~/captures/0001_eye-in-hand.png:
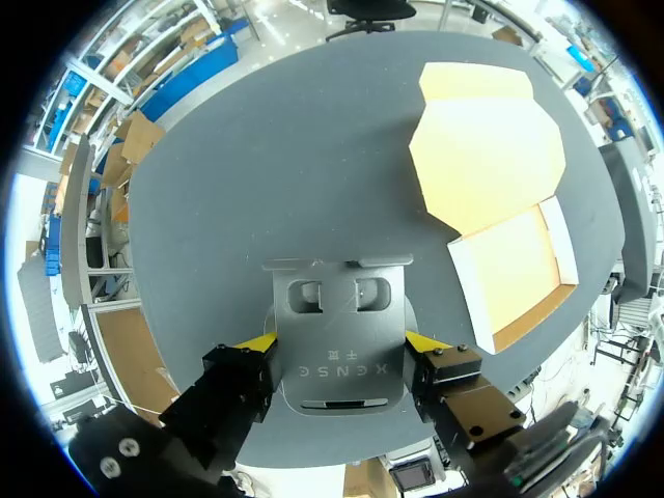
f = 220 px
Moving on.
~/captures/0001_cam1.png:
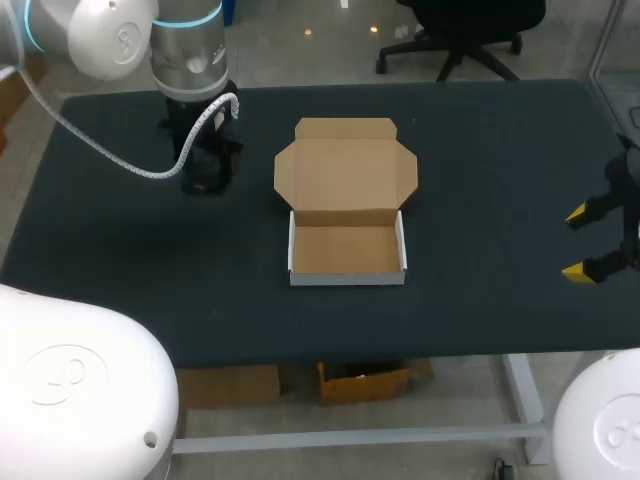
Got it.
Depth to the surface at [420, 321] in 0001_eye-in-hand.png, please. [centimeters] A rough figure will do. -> 24
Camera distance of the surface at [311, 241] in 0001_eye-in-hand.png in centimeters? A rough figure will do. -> 26
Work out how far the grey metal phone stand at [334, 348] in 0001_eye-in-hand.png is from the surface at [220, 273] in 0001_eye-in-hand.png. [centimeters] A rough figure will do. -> 23
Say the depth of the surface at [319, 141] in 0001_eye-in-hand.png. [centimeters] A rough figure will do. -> 26
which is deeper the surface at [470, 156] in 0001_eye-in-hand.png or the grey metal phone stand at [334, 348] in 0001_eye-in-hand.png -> surface at [470, 156] in 0001_eye-in-hand.png
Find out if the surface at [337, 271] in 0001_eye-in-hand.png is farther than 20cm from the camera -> No.
